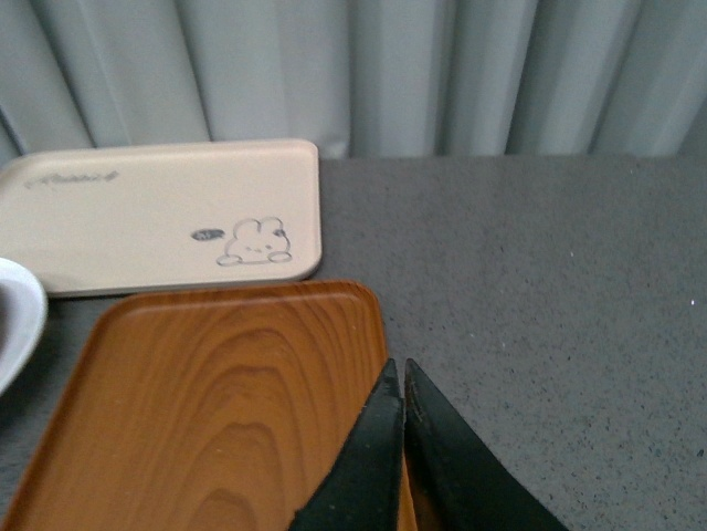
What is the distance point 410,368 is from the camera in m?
0.105

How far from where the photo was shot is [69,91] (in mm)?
521

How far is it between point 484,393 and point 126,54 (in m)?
0.501

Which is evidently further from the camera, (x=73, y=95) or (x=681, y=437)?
(x=73, y=95)

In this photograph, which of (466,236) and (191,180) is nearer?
(466,236)

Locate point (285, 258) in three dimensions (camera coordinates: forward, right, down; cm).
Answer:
(41.9, -6.5, -1.2)

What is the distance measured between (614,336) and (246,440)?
0.287 m

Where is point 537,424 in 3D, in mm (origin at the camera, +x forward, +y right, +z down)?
(289, 121, 101)

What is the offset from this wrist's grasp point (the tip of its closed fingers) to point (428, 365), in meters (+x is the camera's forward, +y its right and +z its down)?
(0.224, 0.047, 0.047)

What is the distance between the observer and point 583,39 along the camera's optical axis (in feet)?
1.652

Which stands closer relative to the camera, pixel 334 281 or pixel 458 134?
pixel 334 281

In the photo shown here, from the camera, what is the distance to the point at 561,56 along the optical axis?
0.528 meters

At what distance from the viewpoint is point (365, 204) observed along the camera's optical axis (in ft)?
1.633

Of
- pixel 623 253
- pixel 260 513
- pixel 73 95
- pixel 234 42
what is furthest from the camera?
pixel 73 95

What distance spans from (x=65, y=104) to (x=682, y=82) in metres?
0.739

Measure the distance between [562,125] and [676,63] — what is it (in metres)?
0.133

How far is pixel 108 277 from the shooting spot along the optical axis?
0.403m

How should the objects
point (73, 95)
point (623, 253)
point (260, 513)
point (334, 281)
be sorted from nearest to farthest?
1. point (260, 513)
2. point (334, 281)
3. point (623, 253)
4. point (73, 95)

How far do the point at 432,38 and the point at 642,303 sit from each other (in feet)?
1.149

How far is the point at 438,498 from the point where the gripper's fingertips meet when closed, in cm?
3.2

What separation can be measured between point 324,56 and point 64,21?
284mm

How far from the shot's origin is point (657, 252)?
0.425 m

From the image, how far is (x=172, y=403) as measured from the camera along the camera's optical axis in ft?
0.989

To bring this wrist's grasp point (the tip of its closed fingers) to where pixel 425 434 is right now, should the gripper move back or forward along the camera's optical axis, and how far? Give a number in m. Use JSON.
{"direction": "back", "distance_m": 0.022}

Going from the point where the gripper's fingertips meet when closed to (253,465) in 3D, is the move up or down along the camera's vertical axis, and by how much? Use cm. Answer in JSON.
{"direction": "down", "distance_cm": 9.6}

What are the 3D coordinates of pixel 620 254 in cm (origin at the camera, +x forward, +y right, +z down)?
(42.2, 25.7, -1.5)

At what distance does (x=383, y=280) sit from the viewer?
0.397 m
